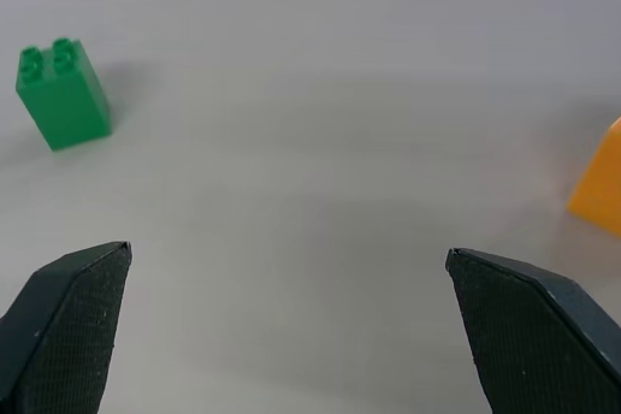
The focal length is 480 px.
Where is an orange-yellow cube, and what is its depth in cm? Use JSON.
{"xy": [610, 176], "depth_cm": 16.4}
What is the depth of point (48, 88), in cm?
23.5
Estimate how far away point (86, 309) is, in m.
0.076
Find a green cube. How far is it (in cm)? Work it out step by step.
Location: (63, 93)
Opposite edges: (40, 49), (84, 143)
Span in pixels = √((84 − 40)² + (143 − 49)²) = 104 px
Physical span ≈ 5.4 cm
Distance from the camera = focal length × physical span ÷ span in pixels = 480 × 5.4 ÷ 104 = 24.9 cm
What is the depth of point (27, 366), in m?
0.059
